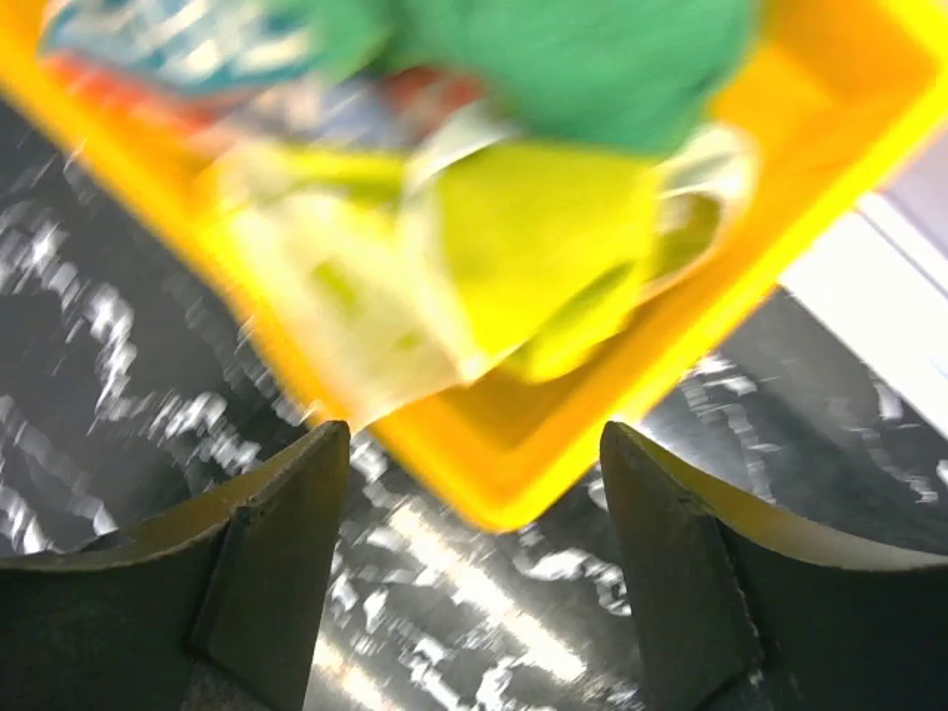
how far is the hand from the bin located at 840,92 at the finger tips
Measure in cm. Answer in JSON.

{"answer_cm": 21.6}

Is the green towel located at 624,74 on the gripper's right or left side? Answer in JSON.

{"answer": "right"}

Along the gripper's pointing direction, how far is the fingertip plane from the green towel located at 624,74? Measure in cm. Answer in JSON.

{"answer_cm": 11.0}

